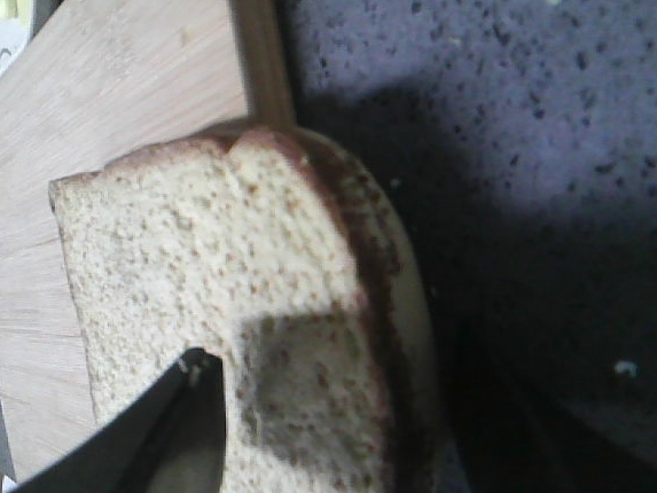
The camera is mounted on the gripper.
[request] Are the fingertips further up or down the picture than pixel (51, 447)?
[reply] up
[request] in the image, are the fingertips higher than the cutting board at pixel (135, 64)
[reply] no
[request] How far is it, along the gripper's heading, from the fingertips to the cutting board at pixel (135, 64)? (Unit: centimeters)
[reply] roughly 9.1 centimetres
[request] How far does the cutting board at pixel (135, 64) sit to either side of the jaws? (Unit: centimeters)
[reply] 6.4 centimetres to the left
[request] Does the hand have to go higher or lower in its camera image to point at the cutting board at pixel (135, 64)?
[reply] up
